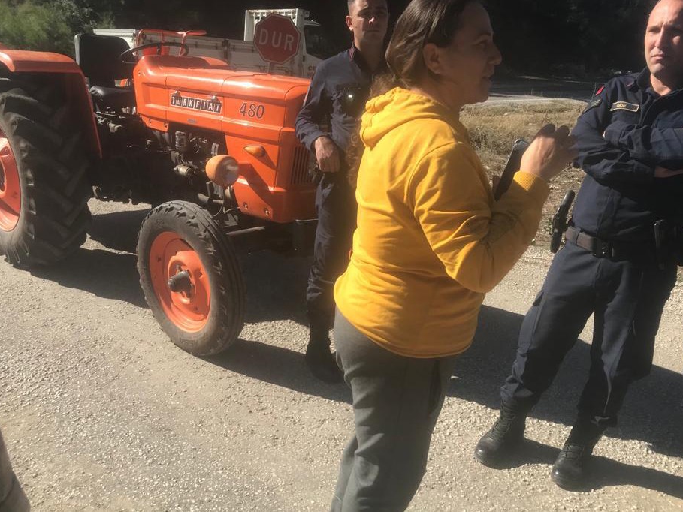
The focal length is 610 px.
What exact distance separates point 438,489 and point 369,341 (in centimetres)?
113

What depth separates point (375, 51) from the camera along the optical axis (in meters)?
2.87

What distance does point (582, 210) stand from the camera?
2470mm

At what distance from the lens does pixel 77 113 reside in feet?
13.6

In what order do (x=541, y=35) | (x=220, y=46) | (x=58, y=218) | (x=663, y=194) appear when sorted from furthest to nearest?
(x=541, y=35) > (x=220, y=46) > (x=58, y=218) > (x=663, y=194)

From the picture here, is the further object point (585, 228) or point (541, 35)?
point (541, 35)

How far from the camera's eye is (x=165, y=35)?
15.2 feet

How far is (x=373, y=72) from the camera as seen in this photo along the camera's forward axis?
113 inches

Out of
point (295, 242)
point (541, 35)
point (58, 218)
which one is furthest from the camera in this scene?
point (541, 35)

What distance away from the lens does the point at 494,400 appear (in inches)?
120

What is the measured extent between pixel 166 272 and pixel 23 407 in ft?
3.32

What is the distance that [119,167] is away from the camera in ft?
13.6

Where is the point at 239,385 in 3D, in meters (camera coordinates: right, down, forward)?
(-0.51, 0.65, 3.09)

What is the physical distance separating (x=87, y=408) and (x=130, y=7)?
25688 millimetres

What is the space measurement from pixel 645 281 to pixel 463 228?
133 cm

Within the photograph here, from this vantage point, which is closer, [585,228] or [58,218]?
[585,228]

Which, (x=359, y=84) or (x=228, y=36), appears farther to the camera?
(x=228, y=36)

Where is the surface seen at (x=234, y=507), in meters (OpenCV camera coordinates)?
(-0.40, 0.94, 2.29)

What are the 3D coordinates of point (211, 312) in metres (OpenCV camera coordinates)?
(-0.67, 0.29, 3.16)

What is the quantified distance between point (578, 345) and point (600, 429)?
3.99ft

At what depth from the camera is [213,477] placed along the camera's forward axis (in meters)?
2.43

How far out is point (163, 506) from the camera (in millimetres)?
2274

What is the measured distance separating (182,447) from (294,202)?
1.44 m
